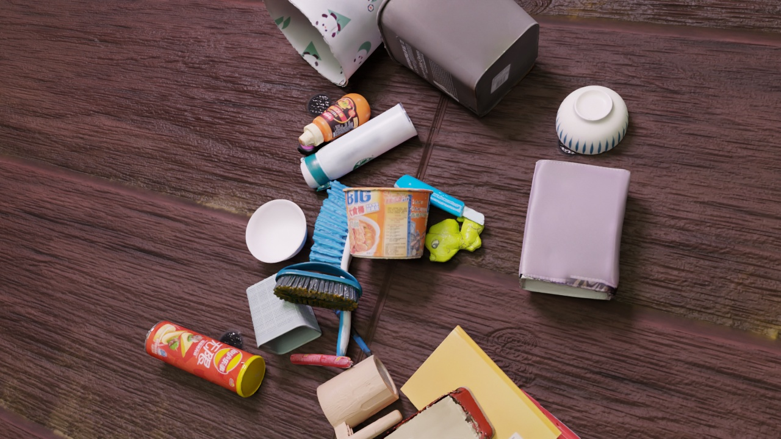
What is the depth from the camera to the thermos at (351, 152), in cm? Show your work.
Opposite edges: (304, 178), (410, 119)
True size across the view ≈ 22.6 cm
Size in pixels = √((410 - 304)² + (178 - 119)²) = 121 px
Focal length ≈ 560 px
Depth = focal length · true size / size in pixels = 560 · 22.6 / 121 = 104.6 cm
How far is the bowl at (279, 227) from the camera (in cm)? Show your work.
Opposite edges: (276, 199), (276, 263)
True size across the view ≈ 11.7 cm
Size in pixels = 263 - 199 = 64 px
Depth = focal length · true size / size in pixels = 560 · 11.7 / 64 = 102.4 cm
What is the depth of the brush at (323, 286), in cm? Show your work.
Opposite edges: (275, 277), (362, 291)
True size across the view ≈ 14.4 cm
Size in pixels = √((362 - 275)² + (291 - 277)²) = 88 px
Depth = focal length · true size / size in pixels = 560 · 14.4 / 88 = 91.6 cm
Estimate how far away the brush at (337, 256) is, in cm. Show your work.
Opposite edges: (333, 180), (336, 354)
True size across the view ≈ 30.3 cm
Size in pixels = √((336 - 333)² + (354 - 180)²) = 174 px
Depth = focal length · true size / size in pixels = 560 · 30.3 / 174 = 97.5 cm
